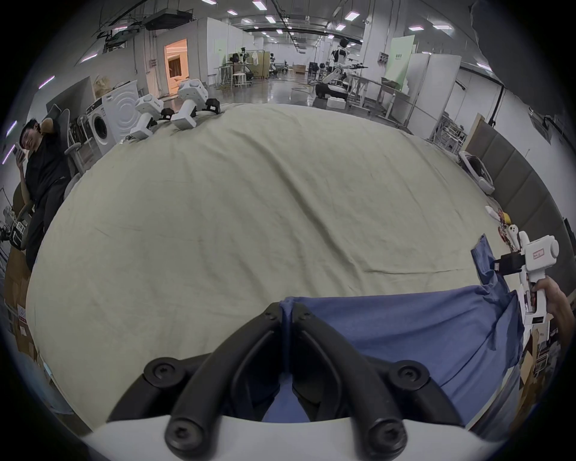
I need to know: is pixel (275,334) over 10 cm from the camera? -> Nope
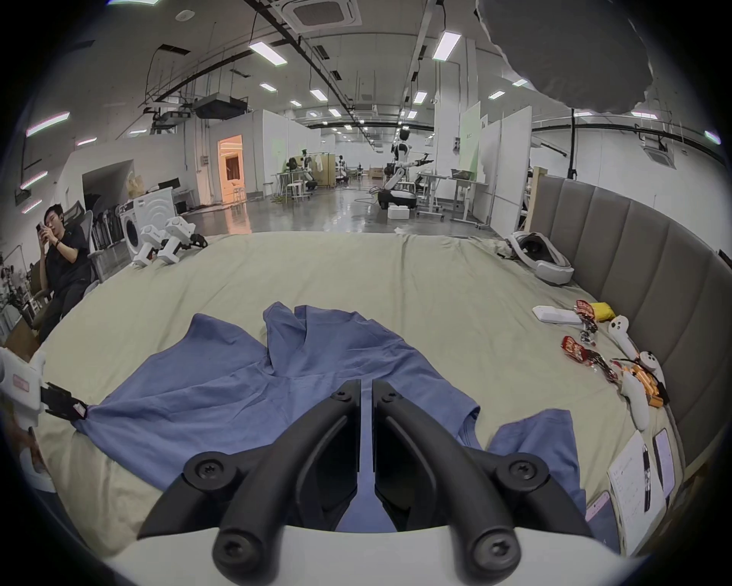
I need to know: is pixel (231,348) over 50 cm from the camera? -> Nope
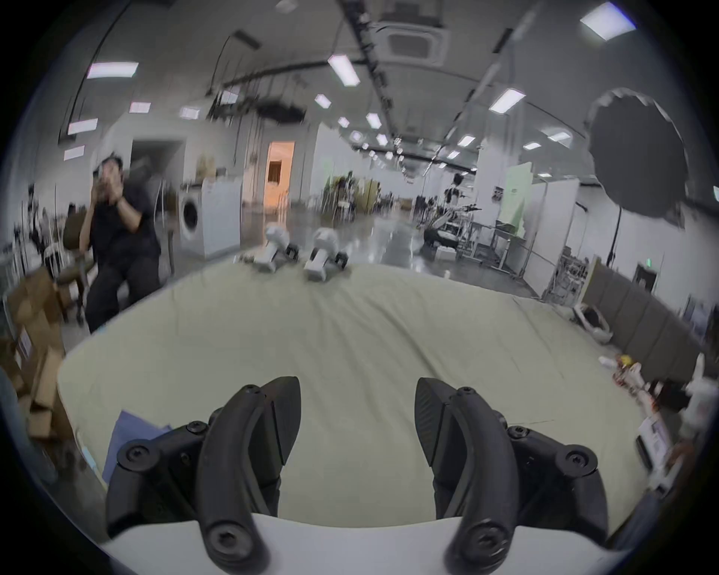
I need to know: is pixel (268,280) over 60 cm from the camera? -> Yep
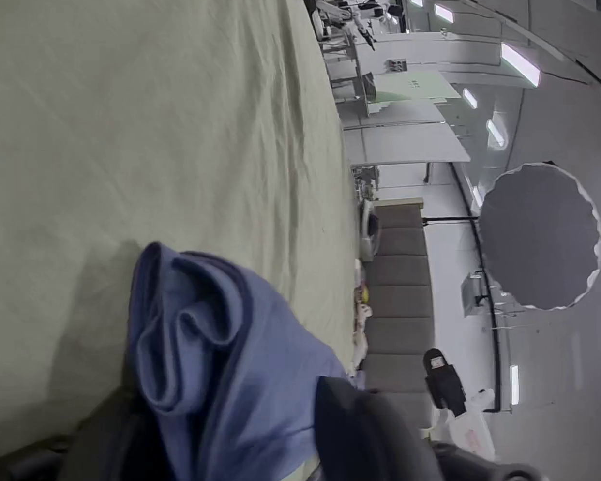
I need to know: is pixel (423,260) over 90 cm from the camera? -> Yep
